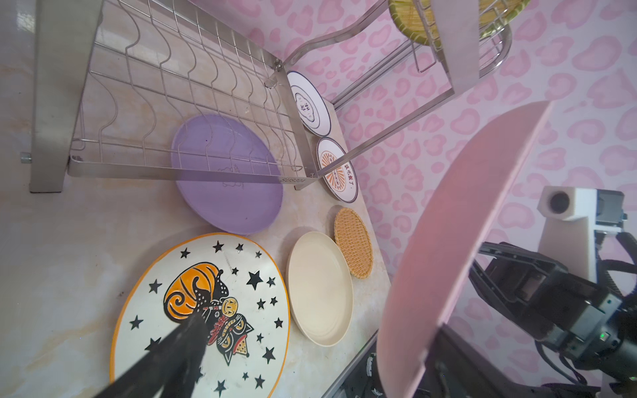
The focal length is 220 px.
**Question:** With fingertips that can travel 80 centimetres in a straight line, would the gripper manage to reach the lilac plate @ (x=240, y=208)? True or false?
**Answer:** true

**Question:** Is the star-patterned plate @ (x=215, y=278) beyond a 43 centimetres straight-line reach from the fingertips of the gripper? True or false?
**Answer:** false

